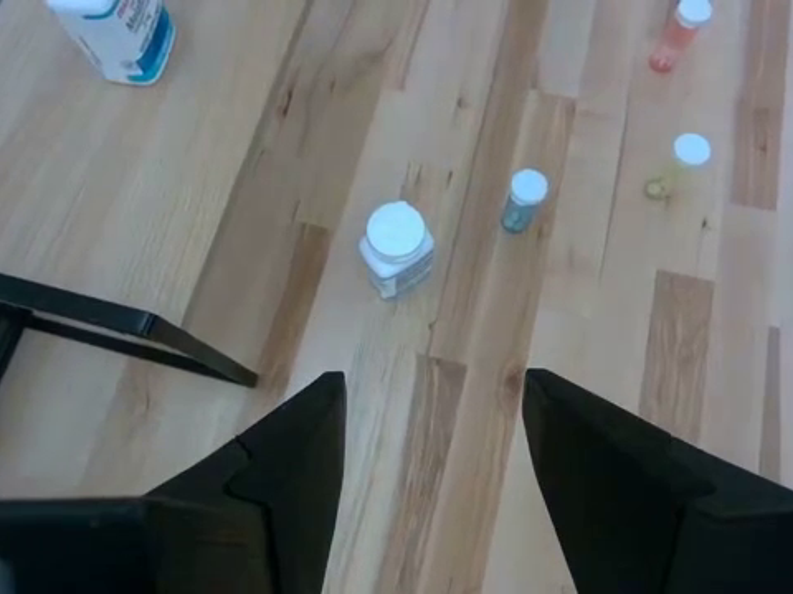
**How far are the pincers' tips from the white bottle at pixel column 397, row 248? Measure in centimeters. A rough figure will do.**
25 centimeters

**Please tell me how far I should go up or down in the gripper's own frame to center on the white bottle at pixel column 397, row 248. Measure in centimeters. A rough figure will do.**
down by 3 centimeters

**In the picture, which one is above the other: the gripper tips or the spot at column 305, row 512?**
the gripper tips

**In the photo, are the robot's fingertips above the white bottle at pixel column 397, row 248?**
no

